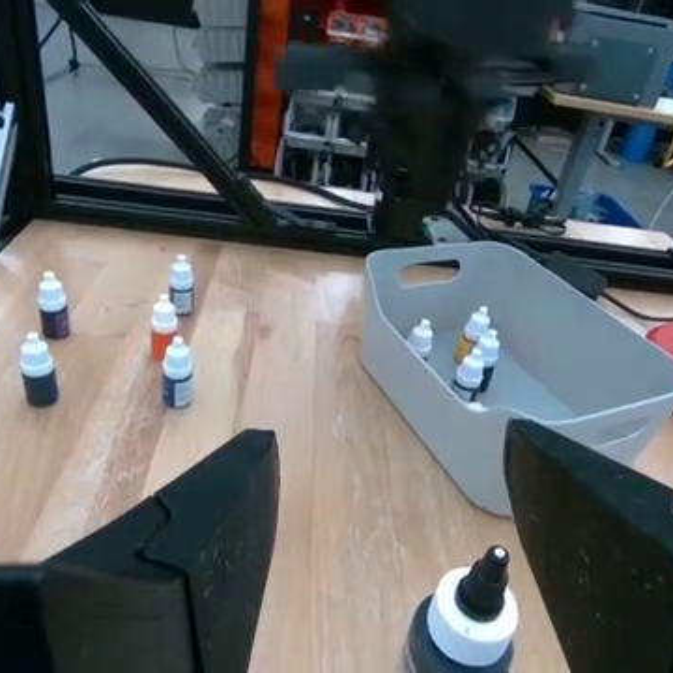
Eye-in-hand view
* **end effector lateral offset to the black-tipped bottle @ (468,617):** 3.0 cm to the right
* **jaw tips to the black-tipped bottle @ (468,617) forward along the approach axis:** 5.0 cm
* **Up or down in image to aim the gripper at the black-tipped bottle @ (468,617):** down
